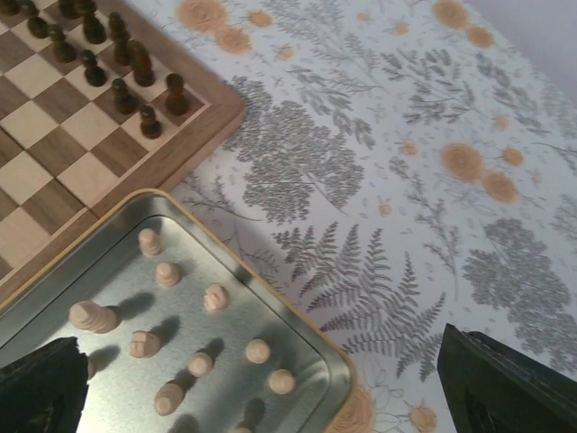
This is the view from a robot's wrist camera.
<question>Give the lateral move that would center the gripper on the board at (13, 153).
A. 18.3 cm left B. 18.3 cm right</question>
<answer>A.</answer>
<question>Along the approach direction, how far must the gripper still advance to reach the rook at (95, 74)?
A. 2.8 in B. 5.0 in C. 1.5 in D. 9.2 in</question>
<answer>D.</answer>
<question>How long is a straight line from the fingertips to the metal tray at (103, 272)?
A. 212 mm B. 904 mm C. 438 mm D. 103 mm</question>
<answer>A.</answer>
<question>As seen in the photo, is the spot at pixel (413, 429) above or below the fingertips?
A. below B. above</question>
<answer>A.</answer>
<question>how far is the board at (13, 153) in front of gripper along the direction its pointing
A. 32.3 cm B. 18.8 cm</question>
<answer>B.</answer>
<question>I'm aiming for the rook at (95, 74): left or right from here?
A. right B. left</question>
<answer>B.</answer>
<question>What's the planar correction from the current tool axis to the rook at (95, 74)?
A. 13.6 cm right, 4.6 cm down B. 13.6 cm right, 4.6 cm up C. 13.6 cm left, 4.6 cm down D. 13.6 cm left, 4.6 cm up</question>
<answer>D.</answer>
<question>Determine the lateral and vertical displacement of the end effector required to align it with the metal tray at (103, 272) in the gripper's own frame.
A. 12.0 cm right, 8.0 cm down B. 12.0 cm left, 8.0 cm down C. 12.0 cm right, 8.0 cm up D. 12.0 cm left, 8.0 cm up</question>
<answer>B.</answer>
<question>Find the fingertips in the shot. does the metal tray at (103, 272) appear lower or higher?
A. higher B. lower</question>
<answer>A.</answer>
